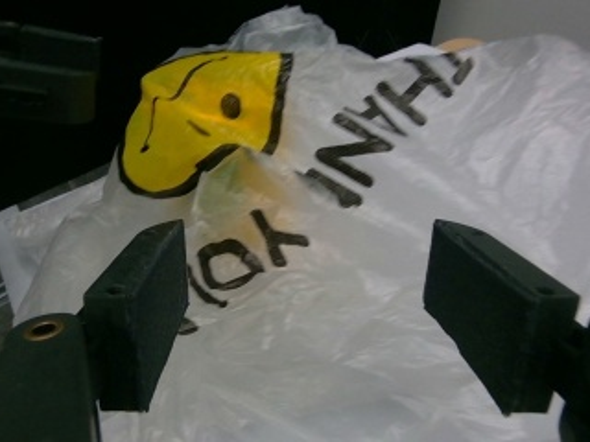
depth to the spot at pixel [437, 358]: 20.3 cm
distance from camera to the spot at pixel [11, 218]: 29.7 cm
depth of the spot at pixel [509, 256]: 8.2 cm
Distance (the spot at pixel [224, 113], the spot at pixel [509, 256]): 14.1 cm
